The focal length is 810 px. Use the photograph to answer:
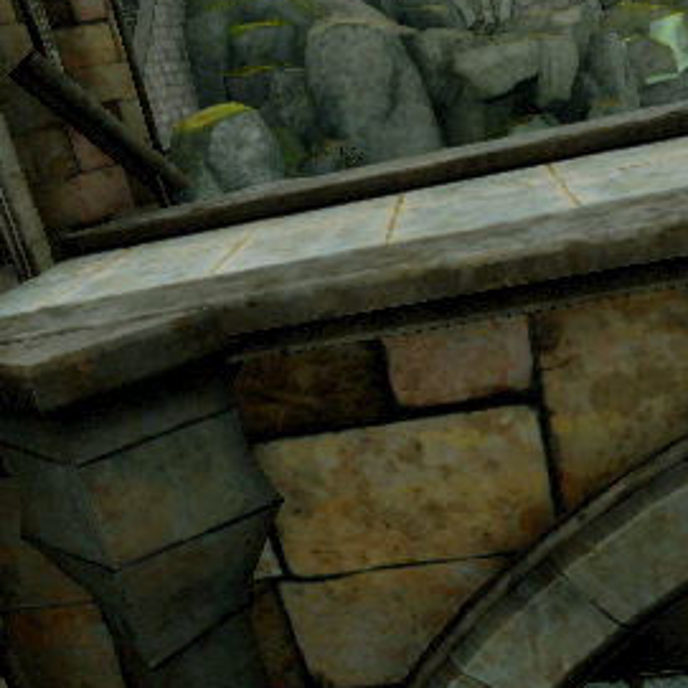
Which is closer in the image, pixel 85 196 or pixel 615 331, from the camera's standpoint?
pixel 615 331

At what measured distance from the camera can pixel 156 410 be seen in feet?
13.6

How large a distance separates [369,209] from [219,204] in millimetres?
1511

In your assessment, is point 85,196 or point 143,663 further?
point 85,196

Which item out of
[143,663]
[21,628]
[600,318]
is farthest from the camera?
[21,628]

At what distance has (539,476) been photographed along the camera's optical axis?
4.29m

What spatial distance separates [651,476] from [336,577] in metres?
1.83

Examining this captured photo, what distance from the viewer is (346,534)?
15.0ft

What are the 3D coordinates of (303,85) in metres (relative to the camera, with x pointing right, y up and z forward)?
(-1.08, 7.07, 22.02)

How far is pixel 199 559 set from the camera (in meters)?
4.44

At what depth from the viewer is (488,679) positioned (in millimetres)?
4627

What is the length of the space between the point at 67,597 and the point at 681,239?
399 centimetres

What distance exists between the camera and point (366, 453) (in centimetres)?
437

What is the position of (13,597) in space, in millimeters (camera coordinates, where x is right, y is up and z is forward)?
(-1995, -1535, 5016)

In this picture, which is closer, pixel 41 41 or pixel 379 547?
pixel 379 547

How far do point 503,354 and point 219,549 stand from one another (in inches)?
73.8

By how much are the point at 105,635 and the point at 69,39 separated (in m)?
7.09

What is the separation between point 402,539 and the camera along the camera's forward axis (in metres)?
4.53

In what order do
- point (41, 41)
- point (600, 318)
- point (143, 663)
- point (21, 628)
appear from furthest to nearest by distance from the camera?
point (41, 41) > point (21, 628) > point (143, 663) > point (600, 318)

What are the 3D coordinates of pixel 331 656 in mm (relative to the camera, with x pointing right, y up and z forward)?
(-69, -1856, 4878)

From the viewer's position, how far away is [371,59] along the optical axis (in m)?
20.9

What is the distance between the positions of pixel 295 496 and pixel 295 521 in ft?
0.53

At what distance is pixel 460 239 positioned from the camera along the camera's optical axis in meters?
4.14
